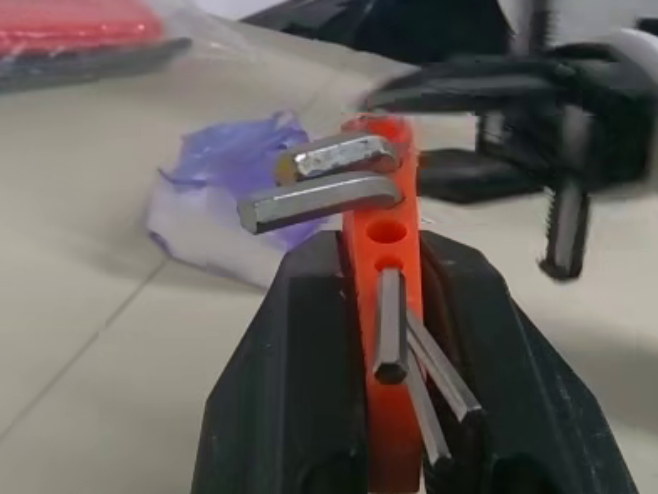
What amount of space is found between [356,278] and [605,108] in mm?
172

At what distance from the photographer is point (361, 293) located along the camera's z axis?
0.08 meters

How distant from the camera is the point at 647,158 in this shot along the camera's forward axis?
0.23 m

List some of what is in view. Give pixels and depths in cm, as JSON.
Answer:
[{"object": "hex key holder", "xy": [385, 346], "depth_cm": 6.8}]

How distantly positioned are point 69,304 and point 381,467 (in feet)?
0.99

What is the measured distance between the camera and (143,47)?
21.75 inches

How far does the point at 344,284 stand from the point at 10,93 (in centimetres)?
51.3

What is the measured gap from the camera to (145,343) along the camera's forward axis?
0.33m

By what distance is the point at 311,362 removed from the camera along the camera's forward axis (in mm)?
65

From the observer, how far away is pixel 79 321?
33.1 centimetres

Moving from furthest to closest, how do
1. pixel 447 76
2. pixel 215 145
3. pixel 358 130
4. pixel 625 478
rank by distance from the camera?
pixel 215 145 > pixel 447 76 > pixel 358 130 > pixel 625 478

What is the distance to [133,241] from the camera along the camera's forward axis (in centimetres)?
38.7

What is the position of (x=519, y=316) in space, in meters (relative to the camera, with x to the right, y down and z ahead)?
(0.022, 0.008, 0.076)

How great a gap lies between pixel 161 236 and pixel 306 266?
296mm

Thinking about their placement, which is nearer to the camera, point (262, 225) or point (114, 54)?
point (262, 225)

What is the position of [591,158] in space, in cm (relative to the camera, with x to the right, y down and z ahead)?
(9.0, -3.0, 22.5)

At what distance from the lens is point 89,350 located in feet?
1.04

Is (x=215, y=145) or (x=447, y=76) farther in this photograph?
(x=215, y=145)
